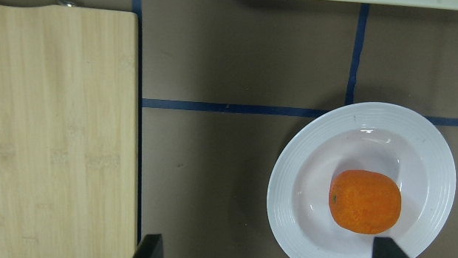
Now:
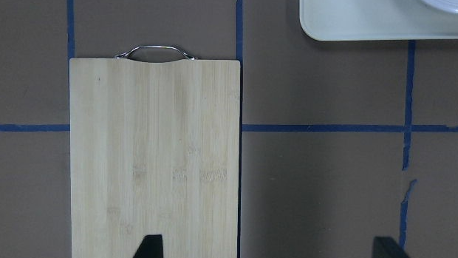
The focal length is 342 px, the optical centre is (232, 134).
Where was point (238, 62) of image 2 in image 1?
[132, 15]
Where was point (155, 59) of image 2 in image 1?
[16, 1]
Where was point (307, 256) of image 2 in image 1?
[218, 252]
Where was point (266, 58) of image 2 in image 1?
[173, 11]
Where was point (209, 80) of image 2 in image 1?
[94, 38]
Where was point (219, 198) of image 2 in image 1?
[111, 188]
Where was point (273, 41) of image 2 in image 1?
out of view
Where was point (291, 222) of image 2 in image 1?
[200, 216]
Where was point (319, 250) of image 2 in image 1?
[231, 247]
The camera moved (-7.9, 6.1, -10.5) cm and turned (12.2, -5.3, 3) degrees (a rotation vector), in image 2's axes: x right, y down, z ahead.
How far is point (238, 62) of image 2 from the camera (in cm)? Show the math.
Match in image 1: (132, 15)
Lens distortion: small
Corrected for the turn = (132, 15) rotated by (-12.2, 5.3, -3) degrees = (166, 98)
Parallax in x = 166 - 238 = -72 px
Pixels from centre = 166 - 232 = -66 px
Depth = (focal length × move right - pixels from centre × move ahead) / parallax = (342 × (-7.9) - (-66) × (-10.5)) / (-72) = (-2701.8 - 693) / (-72) = -3394.8 / (-72) = 47.2 cm
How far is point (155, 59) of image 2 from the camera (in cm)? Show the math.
Match in image 1: (16, 1)
Lens distortion: small
Corrected for the turn = (16, 1) rotated by (-12.2, 5.3, -3) degrees = (63, 93)
Parallax in x = 63 - 155 = -92 px
Pixels from centre = 63 - 232 = -169 px
Depth = (focal length × move right - pixels from centre × move ahead) / parallax = (342 × (-7.9) - (-169) × (-10.5)) / (-92) = (-2701.8 - 1774.5) / (-92) = -4476.3 / (-92) = 48.7 cm
